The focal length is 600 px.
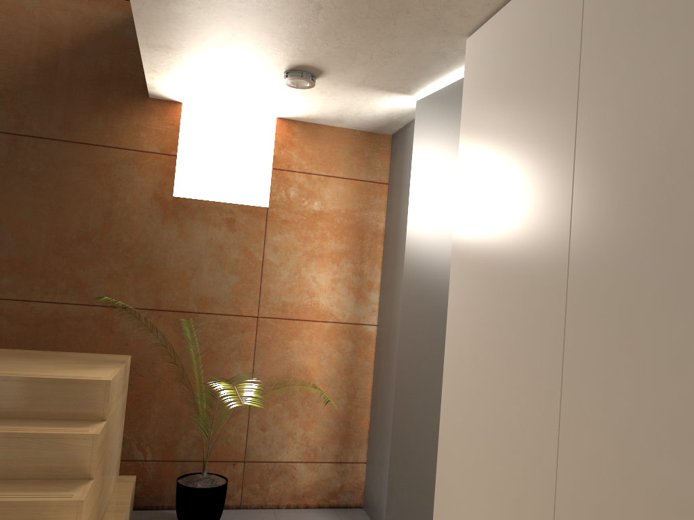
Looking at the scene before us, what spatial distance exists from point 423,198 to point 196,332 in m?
1.67

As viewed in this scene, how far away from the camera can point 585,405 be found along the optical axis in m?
1.59

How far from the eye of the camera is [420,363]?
3025 mm

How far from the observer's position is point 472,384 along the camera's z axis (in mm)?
2210

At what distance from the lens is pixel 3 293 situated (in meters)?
3.49

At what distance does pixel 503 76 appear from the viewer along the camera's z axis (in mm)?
2197

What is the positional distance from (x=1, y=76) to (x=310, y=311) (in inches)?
91.4

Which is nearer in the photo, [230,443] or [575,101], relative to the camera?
[575,101]

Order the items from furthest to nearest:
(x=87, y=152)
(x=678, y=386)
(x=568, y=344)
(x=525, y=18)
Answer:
1. (x=87, y=152)
2. (x=525, y=18)
3. (x=568, y=344)
4. (x=678, y=386)

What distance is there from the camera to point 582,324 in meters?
1.63

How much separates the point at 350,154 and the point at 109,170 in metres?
1.54

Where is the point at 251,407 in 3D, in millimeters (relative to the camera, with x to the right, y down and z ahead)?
(-607, 944, 3831)

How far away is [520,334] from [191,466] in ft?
8.45

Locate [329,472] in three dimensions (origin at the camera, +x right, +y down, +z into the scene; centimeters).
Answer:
(-12, 139, 394)

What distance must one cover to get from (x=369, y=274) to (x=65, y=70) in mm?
2275

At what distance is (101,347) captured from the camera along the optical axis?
3.62 meters

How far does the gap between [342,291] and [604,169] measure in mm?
2557

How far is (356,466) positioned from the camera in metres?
3.99

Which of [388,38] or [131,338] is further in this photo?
[131,338]

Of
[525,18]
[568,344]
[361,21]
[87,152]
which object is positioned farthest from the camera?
[87,152]

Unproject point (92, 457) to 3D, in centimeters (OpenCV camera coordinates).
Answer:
(-103, 80, 243)

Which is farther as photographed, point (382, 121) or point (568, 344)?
point (382, 121)

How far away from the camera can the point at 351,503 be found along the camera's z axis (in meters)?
3.97
